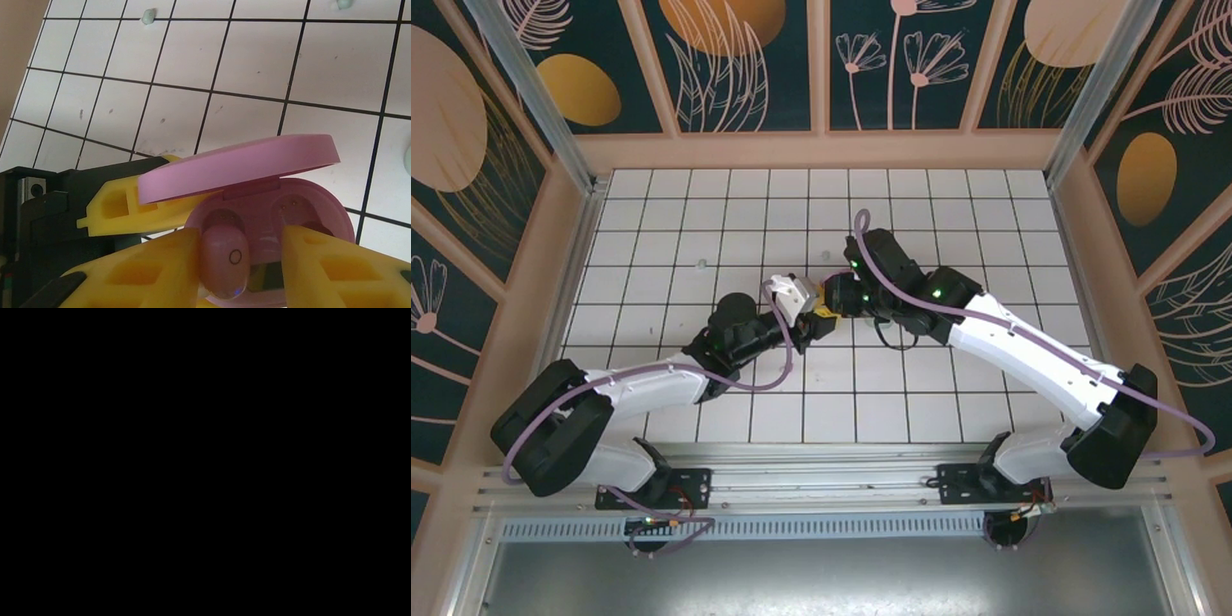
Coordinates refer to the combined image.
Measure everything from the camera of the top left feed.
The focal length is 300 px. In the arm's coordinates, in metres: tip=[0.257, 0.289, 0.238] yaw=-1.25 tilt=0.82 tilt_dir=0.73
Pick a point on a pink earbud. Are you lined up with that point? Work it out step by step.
Pink earbud: at (229, 256)
Spot straight below the gripper: (240, 241)
Gap right in the picture ~ 0.000 m
Gap up in the picture ~ -0.003 m
Picture right, in the arm's axes = (cos(yaw), sin(yaw)) = (cos(-1.25), sin(-1.25)) = (0.315, -0.949)
Picture up, in the arm's axes = (-sin(yaw), cos(yaw)) = (0.949, 0.315)
Move = gap right * picture right + gap up * picture up = 0.000 * (0.315, -0.949) + (-0.003) * (0.949, 0.315) = (-0.003, -0.001) m
Target = tip + move = (0.257, 0.289) + (-0.003, -0.001) = (0.254, 0.288) m
Length of the move = sqrt((-0.003)**2 + (-0.001)**2) = 0.003 m
Lined up (within 0.02 m)? 0.003 < 0.02, so yes
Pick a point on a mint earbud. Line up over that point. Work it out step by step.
Mint earbud: at (149, 16)
Spot straight below the gripper: (240, 241)
Gap right in the picture ~ -0.226 m
Gap up in the picture ~ 0.295 m
Picture right, in the arm's axes = (cos(yaw), sin(yaw)) = (cos(-1.25), sin(-1.25)) = (0.315, -0.949)
Picture up, in the arm's axes = (-sin(yaw), cos(yaw)) = (0.949, 0.315)
Move = gap right * picture right + gap up * picture up = -0.226 * (0.315, -0.949) + 0.295 * (0.949, 0.315) = (0.209, 0.307) m
Target = tip + move = (0.257, 0.289) + (0.209, 0.307) = (0.466, 0.596) m
Length of the move = sqrt(0.209**2 + 0.307**2) = 0.371 m
Lined up before moving (within 0.02 m)? 0.371 >= 0.02, so no
